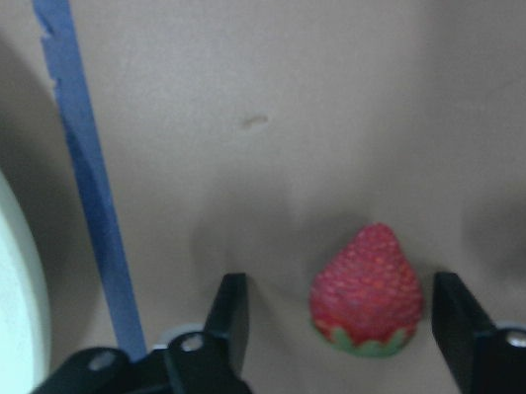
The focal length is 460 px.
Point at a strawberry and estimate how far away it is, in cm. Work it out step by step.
Position in the image: (366, 295)
Opposite edges: (329, 342), (407, 261)
Size in the image = √((407 − 329)² + (342 − 261)²) = 112 px
Actual size ≈ 3.3 cm
Distance = focal length × actual size ÷ size in the image = 460 × 3.3 ÷ 112 = 13.6 cm
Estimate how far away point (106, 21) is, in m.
0.120
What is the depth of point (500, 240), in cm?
14.1
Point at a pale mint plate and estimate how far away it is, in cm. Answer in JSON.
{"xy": [17, 345], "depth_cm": 13.7}
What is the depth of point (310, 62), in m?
0.123
